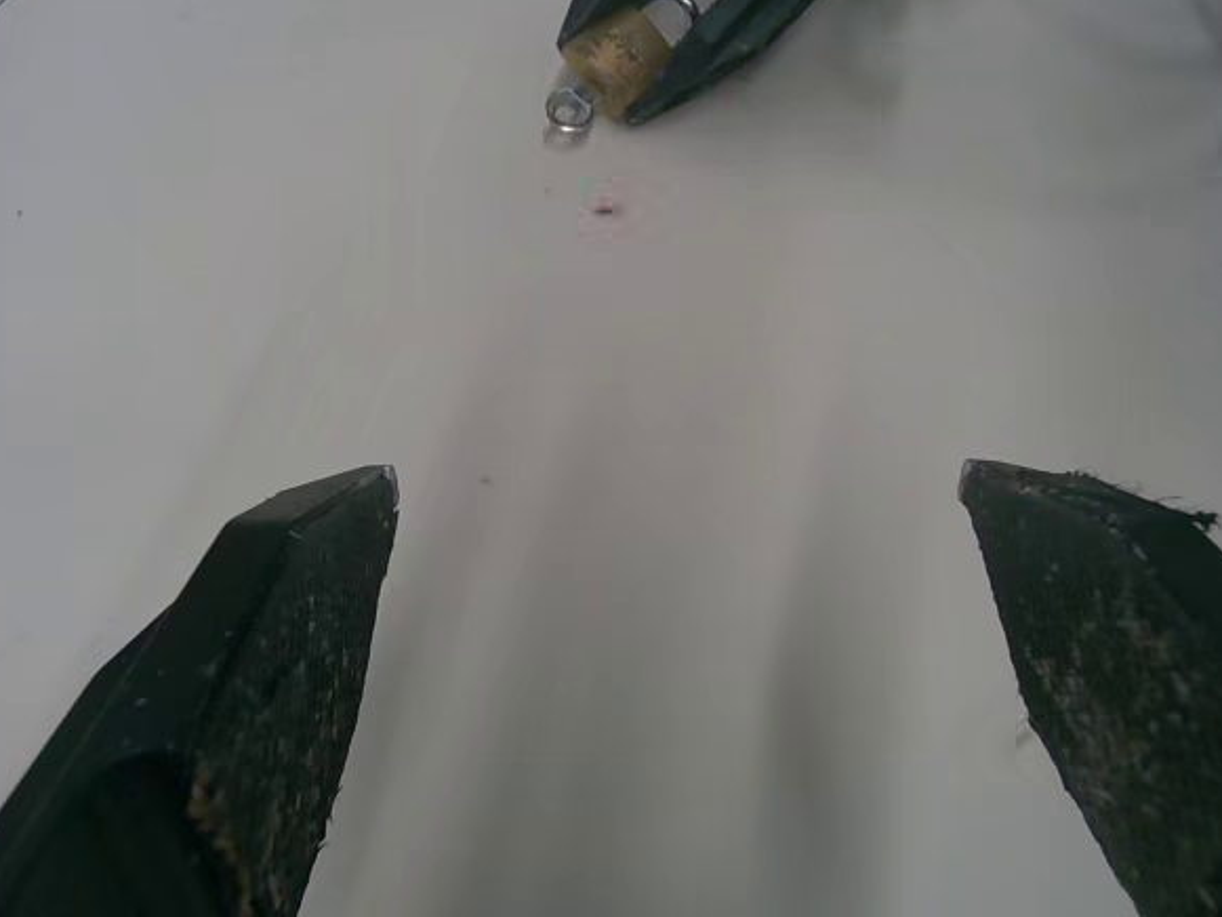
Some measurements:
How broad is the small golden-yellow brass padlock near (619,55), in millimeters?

22mm

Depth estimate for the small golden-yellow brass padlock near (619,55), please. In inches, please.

8.5in

